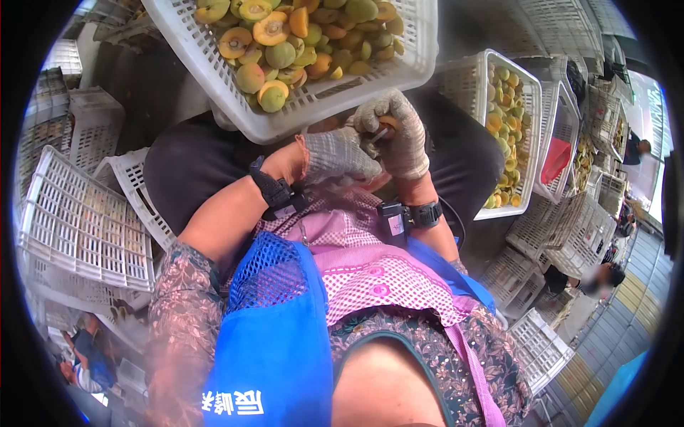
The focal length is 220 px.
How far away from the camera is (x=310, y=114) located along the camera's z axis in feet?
1.123

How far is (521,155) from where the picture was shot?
614 mm

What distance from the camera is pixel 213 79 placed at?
222 millimetres

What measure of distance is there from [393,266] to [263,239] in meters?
0.148

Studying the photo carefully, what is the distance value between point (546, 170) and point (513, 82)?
380mm

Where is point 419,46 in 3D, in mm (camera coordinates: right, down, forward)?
(134, -291, 304)

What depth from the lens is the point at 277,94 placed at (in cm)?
32.7

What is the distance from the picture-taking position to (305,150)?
0.807 feet

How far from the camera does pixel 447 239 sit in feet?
1.027

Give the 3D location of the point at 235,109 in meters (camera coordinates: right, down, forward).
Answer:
(-0.168, -0.147, 0.280)

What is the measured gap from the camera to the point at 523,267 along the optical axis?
93.2cm

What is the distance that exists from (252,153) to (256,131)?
36mm

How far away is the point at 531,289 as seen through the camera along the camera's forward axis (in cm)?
95.3

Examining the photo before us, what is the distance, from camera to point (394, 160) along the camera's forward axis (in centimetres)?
28.6

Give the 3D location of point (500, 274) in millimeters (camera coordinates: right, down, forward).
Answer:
(952, 426, 1056)

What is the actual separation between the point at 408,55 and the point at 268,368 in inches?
20.37
